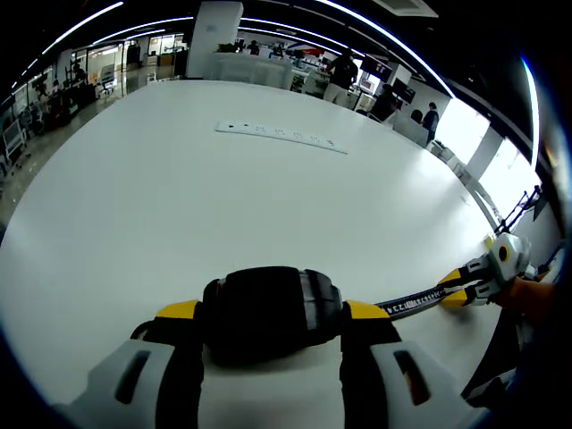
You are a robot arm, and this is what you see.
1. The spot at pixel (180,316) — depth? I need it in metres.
0.078 m
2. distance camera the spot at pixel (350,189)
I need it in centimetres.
30.5 cm
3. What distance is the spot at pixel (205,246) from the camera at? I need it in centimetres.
17.3 cm
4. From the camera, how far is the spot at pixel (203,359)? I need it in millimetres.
106 mm
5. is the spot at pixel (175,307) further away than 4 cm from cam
yes
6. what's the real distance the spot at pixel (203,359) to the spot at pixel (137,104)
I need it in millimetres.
653 mm
